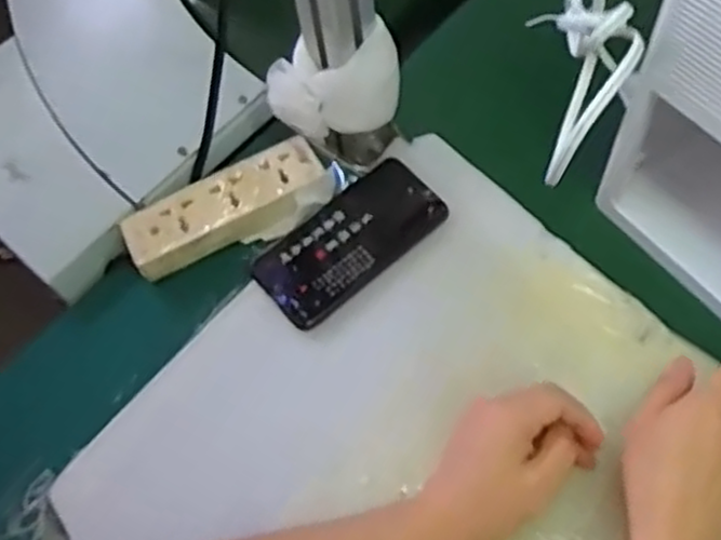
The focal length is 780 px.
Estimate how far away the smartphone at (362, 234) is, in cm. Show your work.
Edge pixels: (275, 303), (423, 182)
Actual size across the view ≈ 15.4 cm
Size in the image = √((423 − 275)² + (303 − 182)²) = 191 px
Depth = focal length × actual size / size in the image = 780 × 15.4 / 191 = 62.9 cm
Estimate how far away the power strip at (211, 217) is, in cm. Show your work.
Edge pixels: (128, 252), (321, 162)
Actual size across the view ≈ 17.7 cm
Size in the image = √((321 − 128)² + (252 − 162)²) = 213 px
Depth = focal length × actual size / size in the image = 780 × 17.7 / 213 = 64.8 cm
